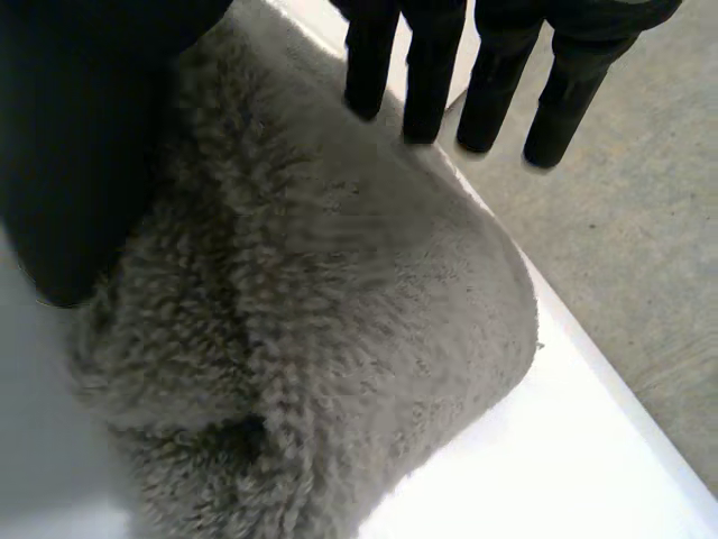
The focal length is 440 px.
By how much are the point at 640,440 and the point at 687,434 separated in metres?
0.17

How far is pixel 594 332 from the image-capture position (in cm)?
61.2

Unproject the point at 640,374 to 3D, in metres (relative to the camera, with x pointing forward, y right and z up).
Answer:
(0.567, 0.369, -0.141)

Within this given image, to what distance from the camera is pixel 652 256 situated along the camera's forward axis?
58.4cm

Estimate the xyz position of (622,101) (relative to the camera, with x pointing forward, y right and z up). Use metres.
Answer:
(0.649, 0.396, 0.243)

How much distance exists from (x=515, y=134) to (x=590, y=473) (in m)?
0.62

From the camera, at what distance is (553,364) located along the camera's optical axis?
0.36m

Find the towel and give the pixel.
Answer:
(337, 326)

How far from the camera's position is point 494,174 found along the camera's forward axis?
766 mm

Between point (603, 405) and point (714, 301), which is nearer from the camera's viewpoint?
point (603, 405)

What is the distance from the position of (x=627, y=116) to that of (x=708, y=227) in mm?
198

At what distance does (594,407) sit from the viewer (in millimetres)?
366

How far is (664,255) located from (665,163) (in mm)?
128

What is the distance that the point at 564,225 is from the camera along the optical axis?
66.8 centimetres

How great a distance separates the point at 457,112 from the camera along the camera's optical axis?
834mm

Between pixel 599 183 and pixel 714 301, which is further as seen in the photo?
pixel 599 183

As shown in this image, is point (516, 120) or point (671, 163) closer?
point (671, 163)

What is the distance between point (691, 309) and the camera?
545 mm
